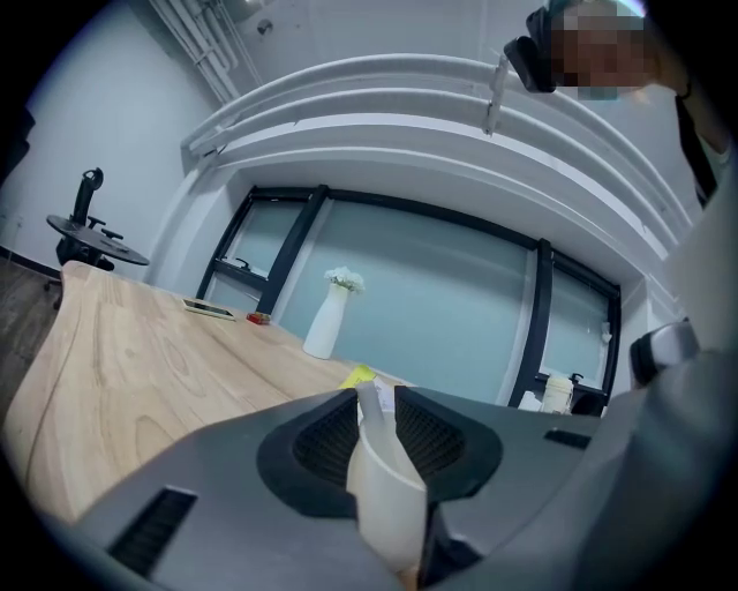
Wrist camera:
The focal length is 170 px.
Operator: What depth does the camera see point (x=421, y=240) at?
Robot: 1041mm
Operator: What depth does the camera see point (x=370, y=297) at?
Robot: 1017mm
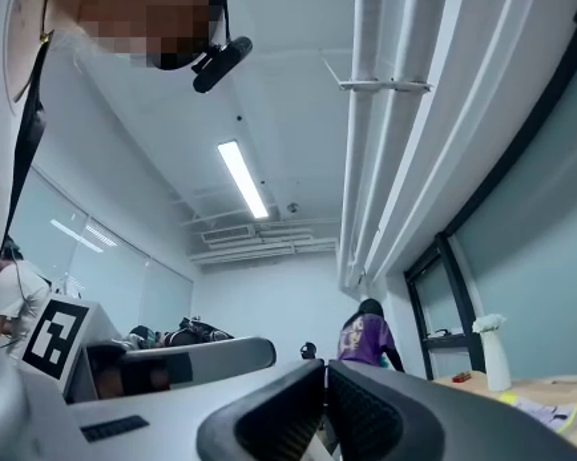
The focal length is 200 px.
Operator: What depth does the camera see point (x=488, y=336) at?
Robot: 427mm
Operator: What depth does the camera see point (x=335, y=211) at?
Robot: 3350mm
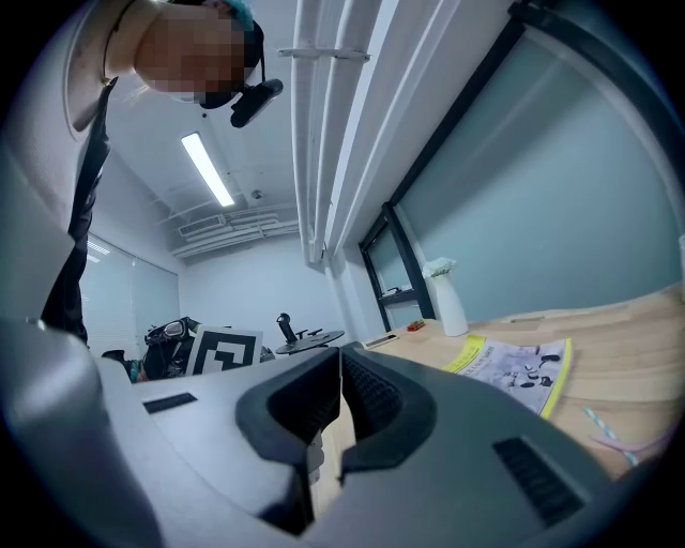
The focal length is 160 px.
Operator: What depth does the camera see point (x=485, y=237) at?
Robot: 708mm
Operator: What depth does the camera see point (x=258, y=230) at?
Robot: 2702mm
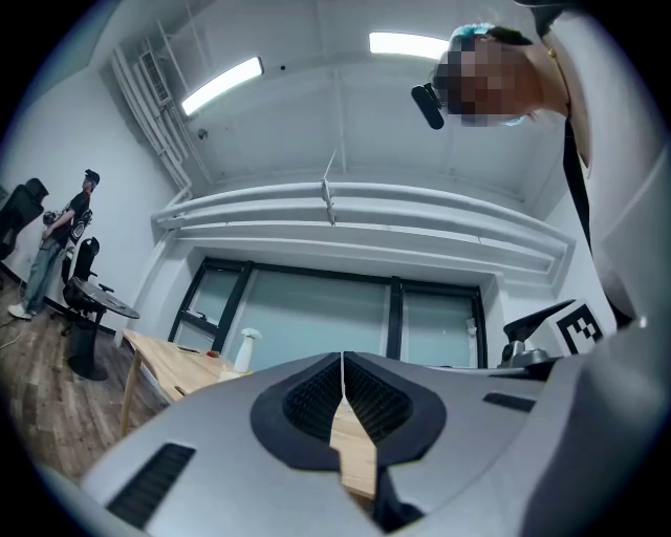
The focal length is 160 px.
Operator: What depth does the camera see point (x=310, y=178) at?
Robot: 1848mm
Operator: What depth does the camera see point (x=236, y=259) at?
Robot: 1779mm
